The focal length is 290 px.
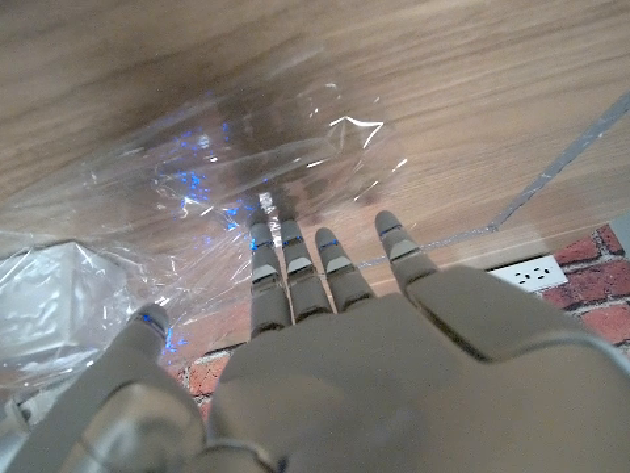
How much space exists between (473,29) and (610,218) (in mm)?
463

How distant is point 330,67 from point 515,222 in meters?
0.312

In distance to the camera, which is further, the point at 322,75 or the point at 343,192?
the point at 343,192

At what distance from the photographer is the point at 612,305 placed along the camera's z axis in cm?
60.0

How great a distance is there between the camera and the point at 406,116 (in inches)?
5.83

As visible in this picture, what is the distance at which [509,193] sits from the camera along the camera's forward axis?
0.880ft

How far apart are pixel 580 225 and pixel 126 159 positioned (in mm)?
527

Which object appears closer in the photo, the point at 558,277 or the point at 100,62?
the point at 100,62

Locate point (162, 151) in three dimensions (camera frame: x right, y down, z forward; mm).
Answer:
(-61, -31, 110)

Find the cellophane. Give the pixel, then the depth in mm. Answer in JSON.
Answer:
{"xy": [242, 164], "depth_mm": 131}

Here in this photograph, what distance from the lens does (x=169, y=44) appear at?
8.6 centimetres

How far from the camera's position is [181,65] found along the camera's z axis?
0.300 ft

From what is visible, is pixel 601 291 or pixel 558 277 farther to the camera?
pixel 601 291

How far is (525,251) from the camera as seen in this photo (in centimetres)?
48.1

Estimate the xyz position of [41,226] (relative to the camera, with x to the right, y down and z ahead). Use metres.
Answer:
(-0.129, -0.004, 0.121)

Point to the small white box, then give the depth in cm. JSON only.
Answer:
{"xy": [25, 313], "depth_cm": 11.7}

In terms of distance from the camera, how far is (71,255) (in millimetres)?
131

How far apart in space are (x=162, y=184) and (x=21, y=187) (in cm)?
5.6

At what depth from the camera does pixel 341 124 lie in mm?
137
